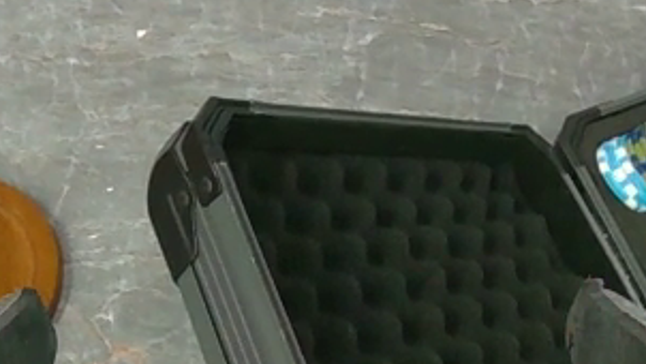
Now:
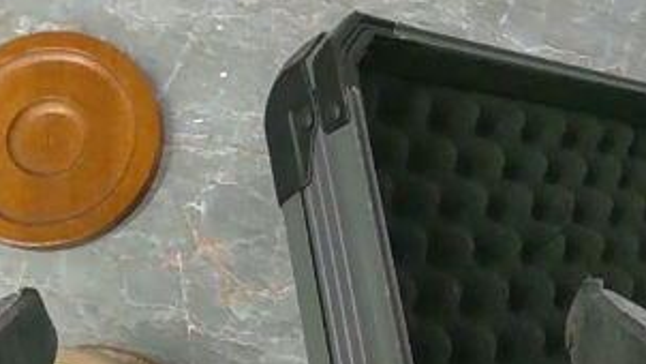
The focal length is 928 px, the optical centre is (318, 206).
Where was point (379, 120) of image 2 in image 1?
[253, 191]
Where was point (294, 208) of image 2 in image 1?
[188, 285]
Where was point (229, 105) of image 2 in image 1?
[120, 216]
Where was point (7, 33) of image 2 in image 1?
out of view
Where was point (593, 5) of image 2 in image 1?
[437, 67]
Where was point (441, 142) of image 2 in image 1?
[314, 203]
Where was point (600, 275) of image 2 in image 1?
[484, 299]
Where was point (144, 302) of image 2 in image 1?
out of view
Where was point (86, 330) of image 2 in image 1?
out of view
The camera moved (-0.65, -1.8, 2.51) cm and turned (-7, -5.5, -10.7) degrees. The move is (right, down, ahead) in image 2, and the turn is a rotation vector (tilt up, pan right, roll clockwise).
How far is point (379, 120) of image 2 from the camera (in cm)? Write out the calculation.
Match in image 1: (253, 191)
Lens distortion: small
With the camera's turn undone = (253, 191) rotated by (7, 5.5, 10.7) degrees = (356, 74)
Parallax in y = 74 - 120 = -46 px
Pixels from centre = 74 - 206 = -132 px
Depth = (focal length * move down - pixels from centre * move ahead) / parallax = (928 * (-1.8) - (-132) * 2.51) / (-46) = (-1670.4 - (-331.32)) / (-46) = -1339.08 / (-46) = 29.1 cm
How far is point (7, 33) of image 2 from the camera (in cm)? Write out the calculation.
Match in image 1: out of view, so can't triangulate
Depth ≈ 47.1 cm
